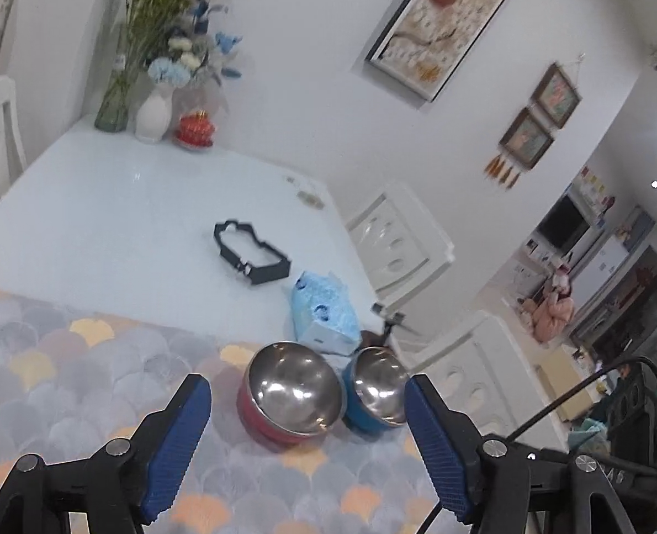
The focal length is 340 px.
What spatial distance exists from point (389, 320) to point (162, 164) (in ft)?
1.989

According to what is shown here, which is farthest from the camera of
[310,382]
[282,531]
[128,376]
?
[310,382]

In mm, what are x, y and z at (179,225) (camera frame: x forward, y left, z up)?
(573, 270, 79)

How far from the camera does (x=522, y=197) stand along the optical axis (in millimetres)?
1350

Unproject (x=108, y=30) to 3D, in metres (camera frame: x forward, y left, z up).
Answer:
(0.560, 0.531, 0.615)

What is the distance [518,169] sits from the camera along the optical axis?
1243 millimetres

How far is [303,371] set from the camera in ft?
1.296

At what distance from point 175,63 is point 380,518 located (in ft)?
3.114

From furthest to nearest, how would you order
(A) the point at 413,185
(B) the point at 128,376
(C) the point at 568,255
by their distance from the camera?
1. (C) the point at 568,255
2. (A) the point at 413,185
3. (B) the point at 128,376

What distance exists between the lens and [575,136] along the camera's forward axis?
1.173 metres

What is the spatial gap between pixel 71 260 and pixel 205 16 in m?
0.676

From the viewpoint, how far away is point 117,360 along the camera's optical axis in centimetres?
31.7

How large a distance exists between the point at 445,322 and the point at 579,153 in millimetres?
1191

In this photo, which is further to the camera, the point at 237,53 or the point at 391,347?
the point at 237,53

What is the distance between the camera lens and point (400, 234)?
868mm

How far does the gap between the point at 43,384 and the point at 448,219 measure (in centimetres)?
138.7

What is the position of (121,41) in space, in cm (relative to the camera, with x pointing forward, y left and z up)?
(56.6, 47.6, 55.5)

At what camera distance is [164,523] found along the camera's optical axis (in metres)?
0.219

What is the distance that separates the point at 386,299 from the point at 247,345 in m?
0.438

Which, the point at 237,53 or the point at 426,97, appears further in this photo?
the point at 426,97

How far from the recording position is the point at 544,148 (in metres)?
1.175

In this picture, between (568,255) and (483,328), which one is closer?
(483,328)

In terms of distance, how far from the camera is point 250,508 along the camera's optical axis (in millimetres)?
275
